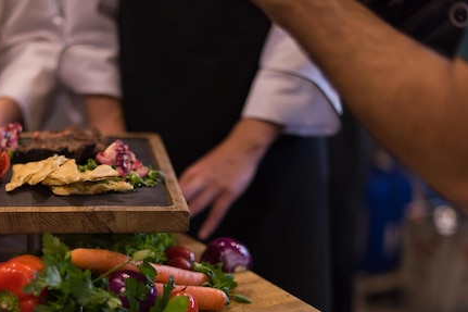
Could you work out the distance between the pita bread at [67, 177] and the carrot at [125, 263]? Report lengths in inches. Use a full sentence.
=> The vector from the pita bread at [67, 177] to the carrot at [125, 263] has a length of 6.8 in.
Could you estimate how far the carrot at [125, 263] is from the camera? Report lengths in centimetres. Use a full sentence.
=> In camera coordinates, the carrot at [125, 263] has a depth of 153.9 cm.
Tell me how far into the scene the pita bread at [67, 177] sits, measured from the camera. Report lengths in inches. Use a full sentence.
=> The z-distance from the camera to the pita bread at [67, 177] is 64.5 in.
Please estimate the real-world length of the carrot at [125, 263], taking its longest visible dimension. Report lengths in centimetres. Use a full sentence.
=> The estimate for the length of the carrot at [125, 263] is 18.2 cm.
